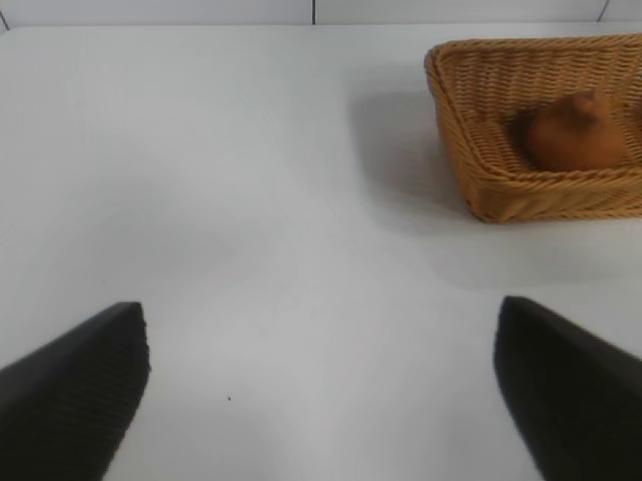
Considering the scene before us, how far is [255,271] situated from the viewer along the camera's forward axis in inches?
17.34

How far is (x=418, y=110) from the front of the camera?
584 mm

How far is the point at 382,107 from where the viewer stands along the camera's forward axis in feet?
1.92

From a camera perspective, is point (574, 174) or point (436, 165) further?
point (436, 165)

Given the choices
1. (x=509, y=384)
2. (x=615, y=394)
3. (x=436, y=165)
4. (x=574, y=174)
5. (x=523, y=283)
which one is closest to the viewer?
(x=615, y=394)

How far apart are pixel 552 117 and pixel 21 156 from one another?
518 millimetres

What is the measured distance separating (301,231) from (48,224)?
225mm

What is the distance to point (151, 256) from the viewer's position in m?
0.45

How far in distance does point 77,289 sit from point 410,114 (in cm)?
37.8

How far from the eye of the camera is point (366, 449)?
0.35 m

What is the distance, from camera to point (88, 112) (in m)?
0.56

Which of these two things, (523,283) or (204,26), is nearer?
(523,283)

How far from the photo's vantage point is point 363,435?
357 millimetres

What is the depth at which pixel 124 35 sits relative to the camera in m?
0.66

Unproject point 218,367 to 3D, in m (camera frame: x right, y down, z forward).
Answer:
(-0.081, 0.104, 0.386)

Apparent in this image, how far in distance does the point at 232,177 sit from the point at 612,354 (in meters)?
0.45

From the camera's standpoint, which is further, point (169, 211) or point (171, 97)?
point (171, 97)

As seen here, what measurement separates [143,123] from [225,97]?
9.3 centimetres

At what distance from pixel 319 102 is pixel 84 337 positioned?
20.32 inches

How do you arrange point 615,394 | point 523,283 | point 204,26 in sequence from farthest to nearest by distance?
point 204,26, point 523,283, point 615,394

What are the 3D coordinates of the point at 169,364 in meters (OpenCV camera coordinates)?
(-0.117, 0.102, 0.386)

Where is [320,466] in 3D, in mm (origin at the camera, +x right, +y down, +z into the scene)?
(-5, 158, 343)

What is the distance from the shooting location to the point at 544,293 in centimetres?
43.6
